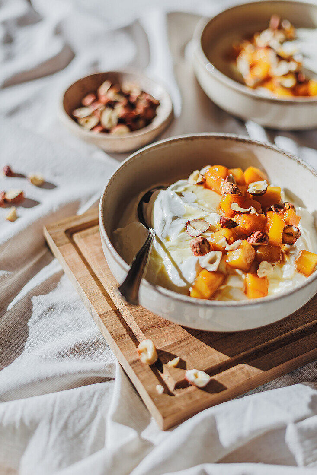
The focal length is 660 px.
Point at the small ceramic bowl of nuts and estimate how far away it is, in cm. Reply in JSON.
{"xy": [116, 110], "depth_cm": 59.8}
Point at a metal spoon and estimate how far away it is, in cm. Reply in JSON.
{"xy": [140, 256], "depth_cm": 44.1}
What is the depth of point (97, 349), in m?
0.477
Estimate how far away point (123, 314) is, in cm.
46.4
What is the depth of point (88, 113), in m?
0.604
